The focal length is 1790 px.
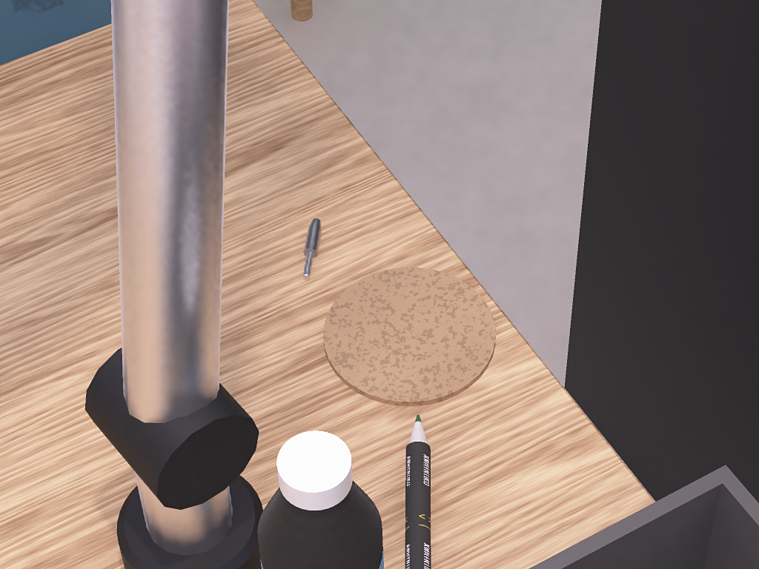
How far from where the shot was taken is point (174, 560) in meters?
0.841

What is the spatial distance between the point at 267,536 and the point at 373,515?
45 mm

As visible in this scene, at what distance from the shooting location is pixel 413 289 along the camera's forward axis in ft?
3.239

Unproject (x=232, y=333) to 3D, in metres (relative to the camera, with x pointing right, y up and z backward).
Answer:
(-0.080, -0.026, -0.975)

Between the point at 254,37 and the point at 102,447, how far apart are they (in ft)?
1.055

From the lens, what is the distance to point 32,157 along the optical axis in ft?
3.495

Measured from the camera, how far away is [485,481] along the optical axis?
2.981ft

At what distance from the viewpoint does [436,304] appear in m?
0.980

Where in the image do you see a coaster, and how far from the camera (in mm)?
(409,336), 966 mm

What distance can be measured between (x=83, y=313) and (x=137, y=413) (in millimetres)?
228

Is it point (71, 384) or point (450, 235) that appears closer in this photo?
point (71, 384)

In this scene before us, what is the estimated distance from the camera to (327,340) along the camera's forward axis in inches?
37.99

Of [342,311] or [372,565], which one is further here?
[342,311]

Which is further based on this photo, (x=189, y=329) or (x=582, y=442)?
(x=582, y=442)

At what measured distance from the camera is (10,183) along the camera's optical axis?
1.052 metres

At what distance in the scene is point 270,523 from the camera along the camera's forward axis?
0.741 meters

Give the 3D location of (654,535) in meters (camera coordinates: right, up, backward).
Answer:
(0.117, -0.107, -0.761)

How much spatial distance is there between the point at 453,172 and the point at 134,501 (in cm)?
128.2
